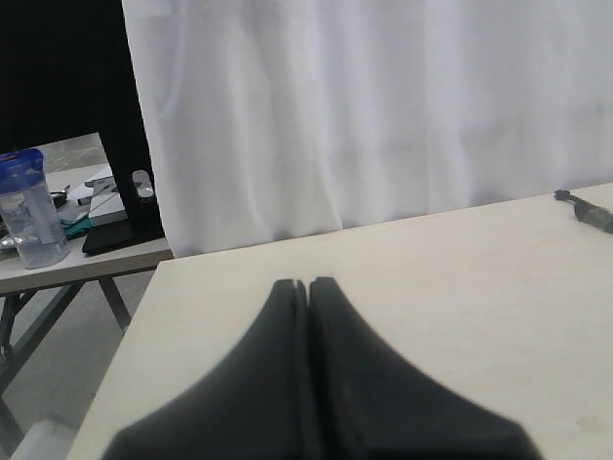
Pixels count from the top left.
[INFO] estimated depth of point column 170, row 157: 64.6 centimeters
[INFO] real distance point column 170, row 157 to point column 435, row 92: 36.5 centimeters
[INFO] point column 101, row 93 distance from point column 284, row 375: 77.1 centimeters
